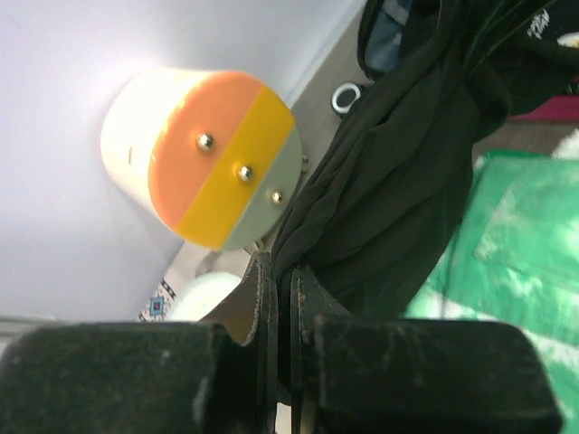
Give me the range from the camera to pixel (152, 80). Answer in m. 0.485 metres
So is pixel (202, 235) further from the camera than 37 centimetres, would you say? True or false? True
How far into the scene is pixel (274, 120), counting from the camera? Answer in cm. 48.6 centimetres
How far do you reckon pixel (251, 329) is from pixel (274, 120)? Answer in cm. 44.2 centimetres
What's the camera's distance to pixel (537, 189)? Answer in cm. 31.3 centimetres
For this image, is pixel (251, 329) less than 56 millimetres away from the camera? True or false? False
